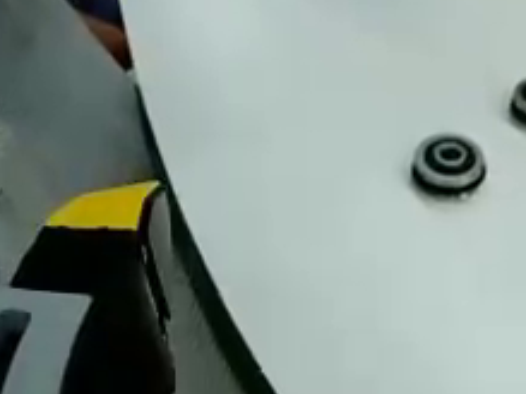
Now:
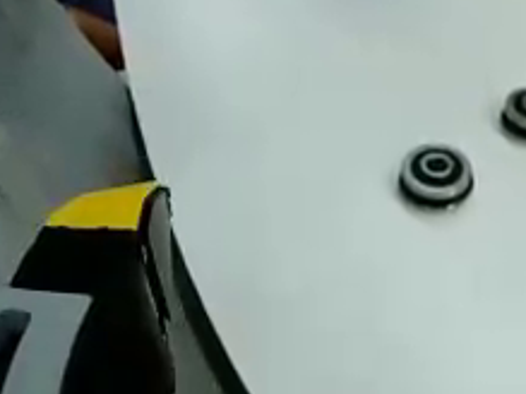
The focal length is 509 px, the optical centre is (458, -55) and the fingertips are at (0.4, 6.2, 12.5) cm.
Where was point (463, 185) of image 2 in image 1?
[476, 174]
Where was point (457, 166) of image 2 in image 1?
[470, 155]
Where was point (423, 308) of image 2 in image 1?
[438, 297]
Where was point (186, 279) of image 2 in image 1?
[202, 274]
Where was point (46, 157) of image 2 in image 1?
[51, 155]
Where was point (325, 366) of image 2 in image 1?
[343, 358]
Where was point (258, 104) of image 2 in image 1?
[265, 100]
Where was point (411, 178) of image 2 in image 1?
[425, 167]
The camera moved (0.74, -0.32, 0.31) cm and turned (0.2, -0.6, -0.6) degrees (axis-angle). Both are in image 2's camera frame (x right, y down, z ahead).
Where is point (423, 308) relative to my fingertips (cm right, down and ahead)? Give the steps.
Match in image 1: (438, 297)
Lens distortion: too large to triangulate
Depth by eye: about 20.7 cm
Right of the camera: about -1.7 cm
Down from the camera: about 18.1 cm
From the fingertips = (right, down, depth) - fingertips = (-1.7, 18.1, 20.7) - (0.4, 6.2, 12.5) = (-2.1, 11.9, 8.2) cm
Would the fingertips close on that exact spot? no
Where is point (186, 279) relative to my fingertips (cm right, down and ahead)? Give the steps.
Match in image 1: (202, 274)
Lens distortion: too large to triangulate
Depth by eye: about 20.4 cm
Right of the camera: about -14.9 cm
Down from the camera: about 18.2 cm
From the fingertips = (right, down, depth) - fingertips = (-14.9, 18.2, 20.4) - (0.4, 6.2, 12.5) = (-15.3, 12.0, 7.9) cm
Would the fingertips close on that exact spot? no
